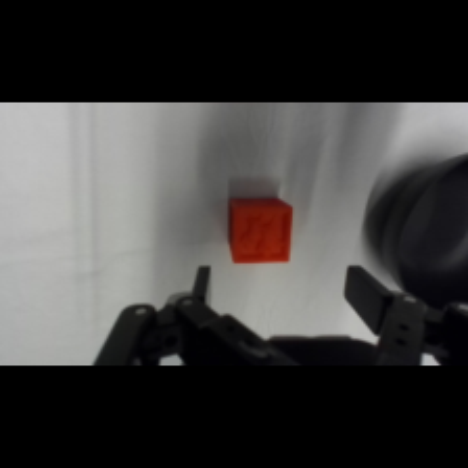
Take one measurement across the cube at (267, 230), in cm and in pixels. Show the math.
Physical size ≈ 5.6 cm
Opposite edges: (230, 230), (291, 230)
Size in the image = 291 - 230 = 61 px
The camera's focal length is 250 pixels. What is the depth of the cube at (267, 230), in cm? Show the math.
Depth = focal length · physical size / size in the image = 250 · 5.6 / 61 = 23.0 cm
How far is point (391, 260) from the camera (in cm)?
24.9
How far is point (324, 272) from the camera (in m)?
0.305
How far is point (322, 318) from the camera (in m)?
0.323
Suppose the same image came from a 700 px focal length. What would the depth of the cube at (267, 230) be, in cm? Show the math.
Depth = focal length · physical size / size in the image = 700 · 5.6 / 61 = 64.3 cm
